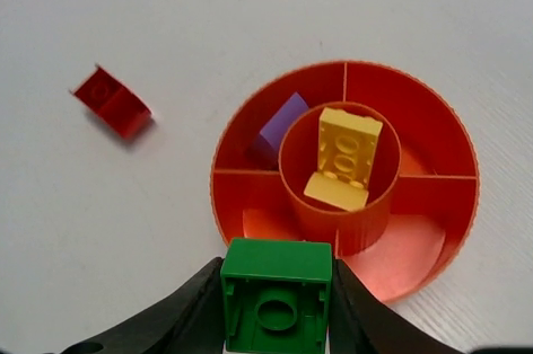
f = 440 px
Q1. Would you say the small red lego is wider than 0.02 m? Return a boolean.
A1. true

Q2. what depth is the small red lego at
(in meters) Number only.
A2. 0.341

